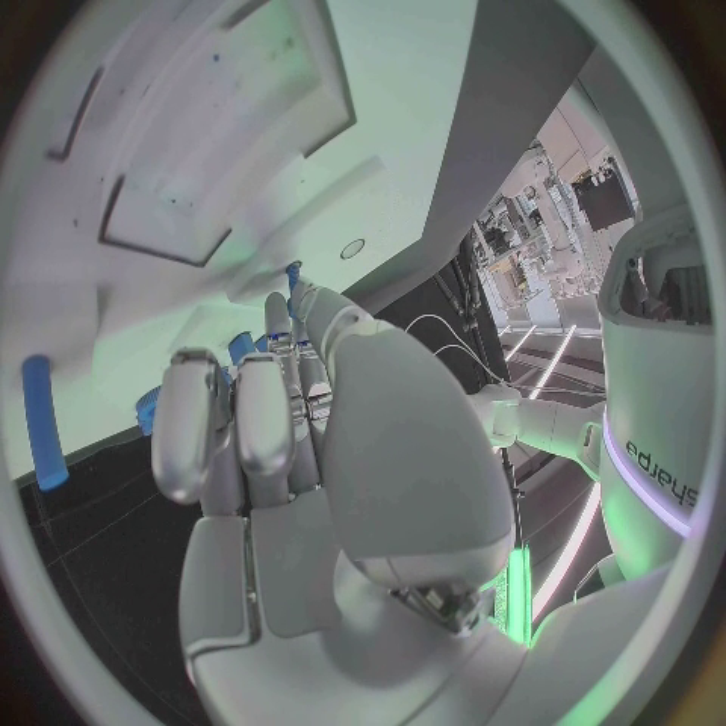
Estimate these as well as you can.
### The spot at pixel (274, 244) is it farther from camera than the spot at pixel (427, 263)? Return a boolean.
false

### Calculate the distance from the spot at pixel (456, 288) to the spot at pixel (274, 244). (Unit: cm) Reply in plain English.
A straight line from the spot at pixel (456, 288) to the spot at pixel (274, 244) would be 72 centimeters long.

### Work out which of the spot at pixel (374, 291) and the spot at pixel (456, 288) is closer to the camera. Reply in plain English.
For the spot at pixel (374, 291) versus the spot at pixel (456, 288), closer to the camera is the spot at pixel (374, 291).

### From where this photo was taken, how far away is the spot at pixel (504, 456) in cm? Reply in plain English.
The spot at pixel (504, 456) sits 53 centimeters from the camera.

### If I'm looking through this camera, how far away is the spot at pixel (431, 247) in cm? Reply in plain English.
Seen from the camera, the spot at pixel (431, 247) lies at a depth of 30 centimeters.

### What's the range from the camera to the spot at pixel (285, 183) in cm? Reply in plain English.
The distance between the camera and the spot at pixel (285, 183) comes out to 7 centimeters.

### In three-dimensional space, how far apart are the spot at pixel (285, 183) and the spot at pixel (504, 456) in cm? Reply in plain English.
The segment joining the spot at pixel (285, 183) and the spot at pixel (504, 456) has a length of 76 centimeters.

